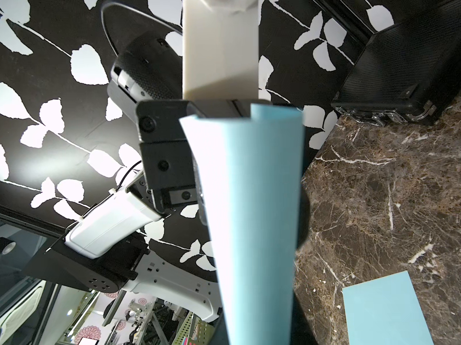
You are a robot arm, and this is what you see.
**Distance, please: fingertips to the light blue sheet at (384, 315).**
Around 288 mm

